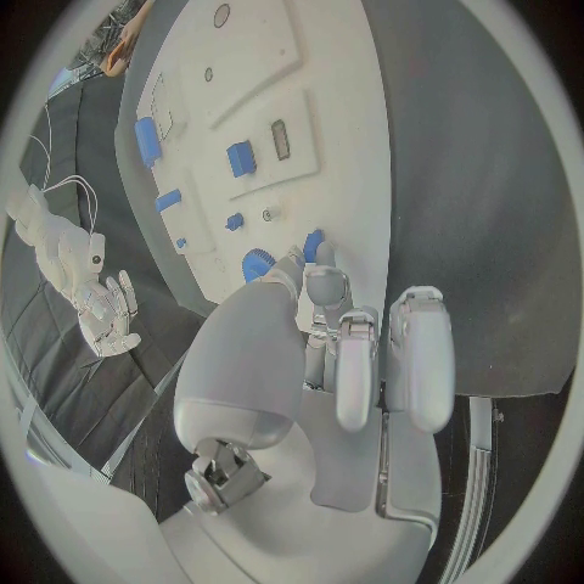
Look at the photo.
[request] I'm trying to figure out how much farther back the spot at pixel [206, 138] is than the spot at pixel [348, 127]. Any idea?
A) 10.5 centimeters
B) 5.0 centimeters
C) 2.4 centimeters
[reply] B) 5.0 centimeters
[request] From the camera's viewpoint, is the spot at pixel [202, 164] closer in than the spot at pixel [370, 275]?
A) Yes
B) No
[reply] B) No
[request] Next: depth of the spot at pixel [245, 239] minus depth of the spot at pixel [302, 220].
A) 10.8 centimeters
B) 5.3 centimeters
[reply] B) 5.3 centimeters
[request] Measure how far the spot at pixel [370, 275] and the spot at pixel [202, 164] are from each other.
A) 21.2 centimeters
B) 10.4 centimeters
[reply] A) 21.2 centimeters
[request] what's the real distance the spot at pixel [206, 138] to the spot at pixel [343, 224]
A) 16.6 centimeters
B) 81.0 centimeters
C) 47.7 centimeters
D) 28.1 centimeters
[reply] A) 16.6 centimeters
